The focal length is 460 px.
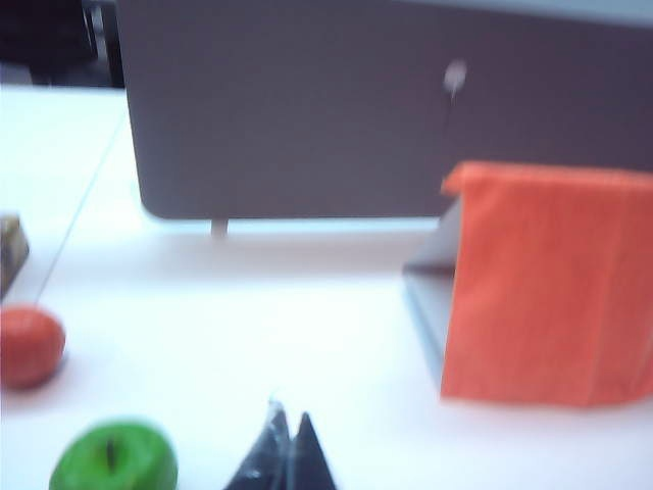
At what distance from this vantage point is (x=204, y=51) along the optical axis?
53.8 centimetres

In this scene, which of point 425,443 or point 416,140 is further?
point 416,140

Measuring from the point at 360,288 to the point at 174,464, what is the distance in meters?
0.33

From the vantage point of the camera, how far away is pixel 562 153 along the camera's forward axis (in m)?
0.73

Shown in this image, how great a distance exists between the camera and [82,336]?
1.591 ft

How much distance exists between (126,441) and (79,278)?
31.1 centimetres

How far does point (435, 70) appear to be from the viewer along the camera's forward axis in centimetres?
60.9

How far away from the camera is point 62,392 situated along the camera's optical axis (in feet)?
1.39

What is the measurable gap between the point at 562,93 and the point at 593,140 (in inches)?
4.34

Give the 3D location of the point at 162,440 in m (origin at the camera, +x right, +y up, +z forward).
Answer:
(-0.121, -0.137, 0.328)

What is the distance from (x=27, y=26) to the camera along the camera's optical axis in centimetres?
247.6

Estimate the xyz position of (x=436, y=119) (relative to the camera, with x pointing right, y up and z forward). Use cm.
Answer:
(14.1, 17.7, 64.9)

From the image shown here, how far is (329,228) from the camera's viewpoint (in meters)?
0.73

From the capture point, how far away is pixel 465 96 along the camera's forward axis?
2.095 feet

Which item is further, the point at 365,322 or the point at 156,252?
the point at 156,252

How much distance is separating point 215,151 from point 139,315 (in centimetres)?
22.9

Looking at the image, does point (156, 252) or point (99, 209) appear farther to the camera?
point (99, 209)

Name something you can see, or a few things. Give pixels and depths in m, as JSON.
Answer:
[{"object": "cloth", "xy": [551, 287], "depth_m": 0.435}, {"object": "small box", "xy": [8, 250], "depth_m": 0.531}]
